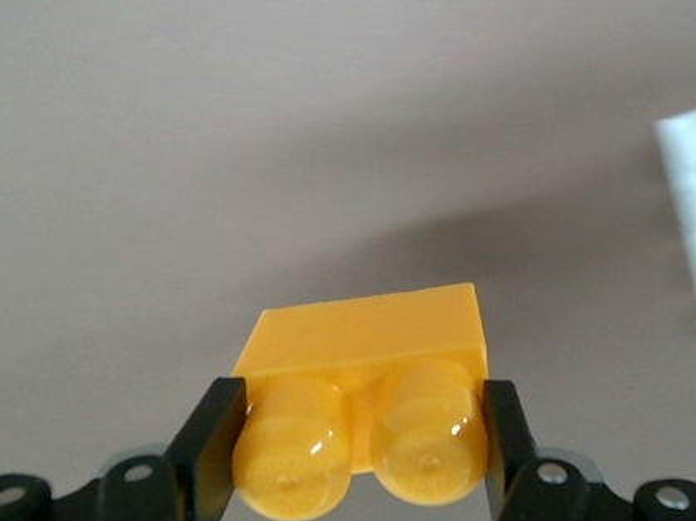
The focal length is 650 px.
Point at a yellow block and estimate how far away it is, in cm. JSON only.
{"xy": [367, 384], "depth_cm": 15.4}
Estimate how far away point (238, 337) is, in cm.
35.1
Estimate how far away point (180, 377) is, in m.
0.355
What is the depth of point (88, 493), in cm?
11.5
